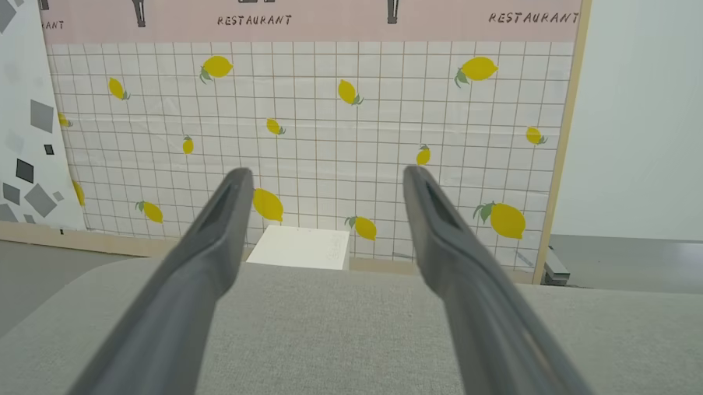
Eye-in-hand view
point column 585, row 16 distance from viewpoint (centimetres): 76
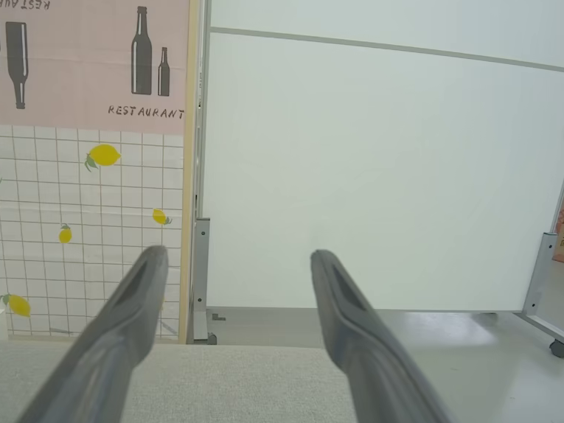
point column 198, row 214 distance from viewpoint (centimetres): 108
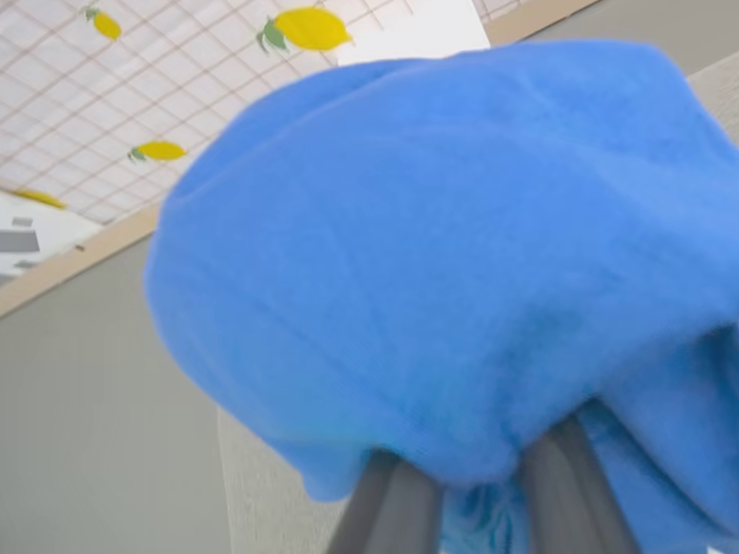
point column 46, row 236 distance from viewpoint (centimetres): 107
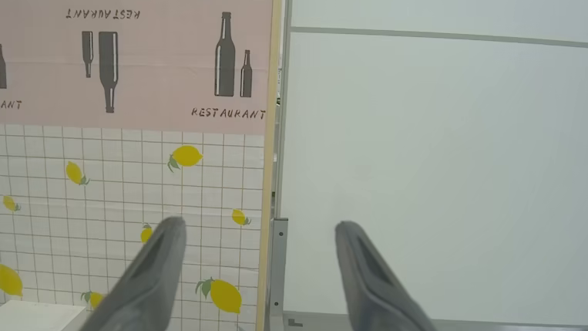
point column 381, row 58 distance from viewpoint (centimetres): 109
